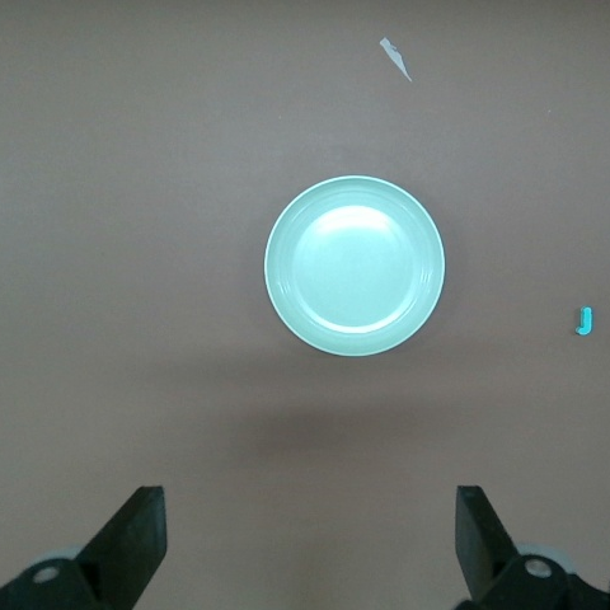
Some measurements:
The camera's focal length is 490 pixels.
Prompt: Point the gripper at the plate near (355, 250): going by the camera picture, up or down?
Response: up

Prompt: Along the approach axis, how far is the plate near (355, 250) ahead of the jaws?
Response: about 0.404 m

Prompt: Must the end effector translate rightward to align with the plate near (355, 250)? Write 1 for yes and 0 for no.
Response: 1

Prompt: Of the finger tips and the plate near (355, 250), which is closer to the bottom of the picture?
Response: the finger tips

